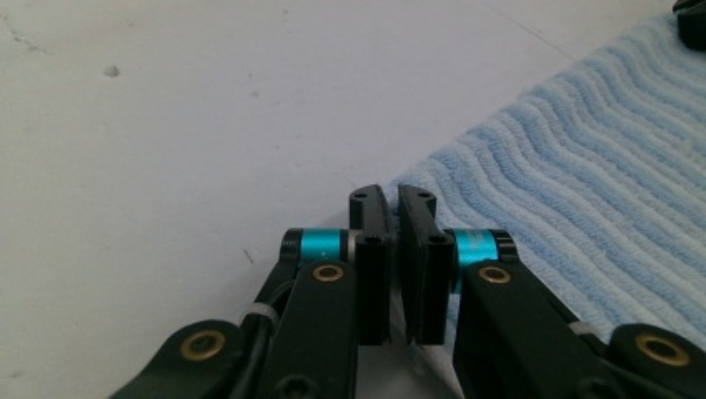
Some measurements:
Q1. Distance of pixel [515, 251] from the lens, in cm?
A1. Roughly 8.0 cm from the viewpoint.

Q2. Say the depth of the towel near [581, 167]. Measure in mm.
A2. Somewhere near 132 mm.

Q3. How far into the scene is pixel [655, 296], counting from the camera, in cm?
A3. Approximately 9.5 cm.

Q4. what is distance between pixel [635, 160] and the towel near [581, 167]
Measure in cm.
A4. Around 2.6 cm, point to point.

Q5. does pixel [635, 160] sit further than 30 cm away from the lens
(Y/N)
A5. N

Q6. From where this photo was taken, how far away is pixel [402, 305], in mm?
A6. About 90 mm.

